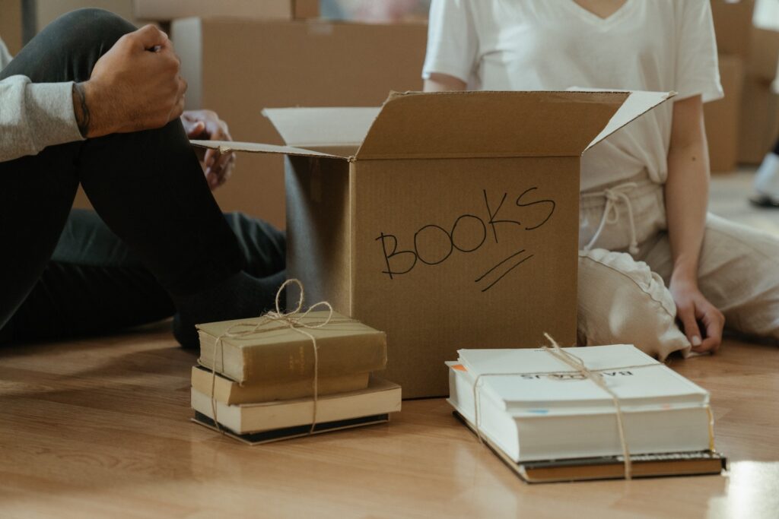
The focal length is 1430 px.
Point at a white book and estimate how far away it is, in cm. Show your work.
Position in the image: (578, 403)
Endpoints: (449, 389), (709, 415)
Apparent size = √((709 - 449)² + (415 - 389)²) = 261 px
Real size ≈ 26.6 cm
Distance from the camera = focal length · real size / apparent size = 1430 · 26.6 / 261 = 145.7 cm
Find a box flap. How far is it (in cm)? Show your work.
Position in the image: (488, 124)
Endpoints: (368, 131), (621, 105)
Apparent size = √((621 - 368)² + (131 - 105)²) = 254 px
Real size ≈ 28.7 cm
Distance from the camera = focal length · real size / apparent size = 1430 · 28.7 / 254 = 161.6 cm
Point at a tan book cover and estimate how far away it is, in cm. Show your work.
Position in the image: (302, 409)
Endpoints: (193, 409), (400, 399)
Apparent size = √((400 - 193)² + (409 - 399)²) = 207 px
Real size ≈ 22.6 cm
Distance from the camera = focal length · real size / apparent size = 1430 · 22.6 / 207 = 156.1 cm
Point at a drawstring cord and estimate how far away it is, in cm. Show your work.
Position in the image: (614, 213)
Endpoints: (615, 186), (631, 254)
Apparent size = √((631 - 615)² + (254 - 186)²) = 70 px
Real size ≈ 9.7 cm
Distance from the camera = focal length · real size / apparent size = 1430 · 9.7 / 70 = 198.2 cm
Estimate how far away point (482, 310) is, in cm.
169.9
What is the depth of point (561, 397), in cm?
143.8
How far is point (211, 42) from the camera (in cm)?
253.0
